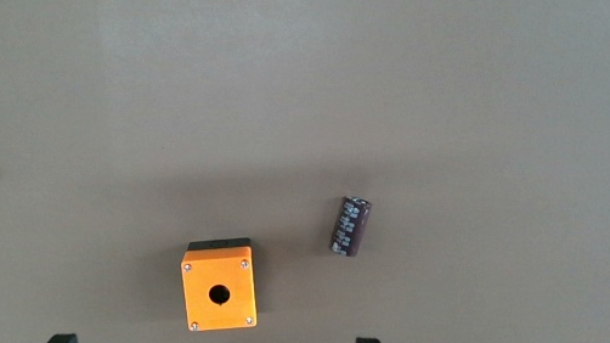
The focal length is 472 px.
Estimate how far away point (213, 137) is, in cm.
51.7
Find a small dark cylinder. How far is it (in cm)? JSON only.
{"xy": [351, 225], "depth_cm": 51.0}
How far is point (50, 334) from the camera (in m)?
0.56
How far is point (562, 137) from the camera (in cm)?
52.1
